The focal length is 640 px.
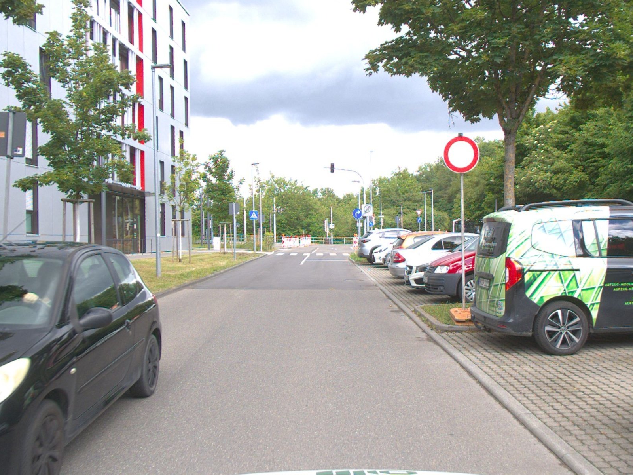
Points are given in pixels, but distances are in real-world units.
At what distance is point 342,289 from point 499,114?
781 centimetres

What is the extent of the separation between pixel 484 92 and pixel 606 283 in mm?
5249

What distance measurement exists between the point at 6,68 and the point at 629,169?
1791cm

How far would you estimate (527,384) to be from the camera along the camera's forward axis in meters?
6.51

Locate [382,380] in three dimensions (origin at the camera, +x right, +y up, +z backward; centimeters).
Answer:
(72, -148, -693)

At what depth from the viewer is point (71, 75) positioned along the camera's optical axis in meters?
16.9

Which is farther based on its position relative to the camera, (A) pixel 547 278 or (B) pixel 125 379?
(A) pixel 547 278

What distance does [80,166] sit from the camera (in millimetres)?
16278

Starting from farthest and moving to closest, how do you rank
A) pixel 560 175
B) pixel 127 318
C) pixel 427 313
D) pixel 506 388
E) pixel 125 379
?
1. pixel 560 175
2. pixel 427 313
3. pixel 506 388
4. pixel 125 379
5. pixel 127 318

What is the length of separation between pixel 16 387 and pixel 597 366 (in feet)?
20.0

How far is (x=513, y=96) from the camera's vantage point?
1159cm

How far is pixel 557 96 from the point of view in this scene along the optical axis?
11094 mm

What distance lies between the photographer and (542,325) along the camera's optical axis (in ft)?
25.7

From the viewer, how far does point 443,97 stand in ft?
41.9

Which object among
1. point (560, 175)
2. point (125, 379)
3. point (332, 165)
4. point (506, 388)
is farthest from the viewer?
point (332, 165)

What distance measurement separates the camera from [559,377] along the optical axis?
22.4ft

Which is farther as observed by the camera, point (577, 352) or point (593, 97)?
point (593, 97)

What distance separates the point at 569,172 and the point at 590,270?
1888 cm

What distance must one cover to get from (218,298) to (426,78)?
741 cm

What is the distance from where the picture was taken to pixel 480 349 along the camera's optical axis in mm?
8448

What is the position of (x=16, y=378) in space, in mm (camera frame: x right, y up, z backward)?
(-1724, -771, -3725)

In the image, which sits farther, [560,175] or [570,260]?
[560,175]

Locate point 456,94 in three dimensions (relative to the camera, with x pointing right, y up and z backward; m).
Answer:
(2.77, 2.68, -12.51)
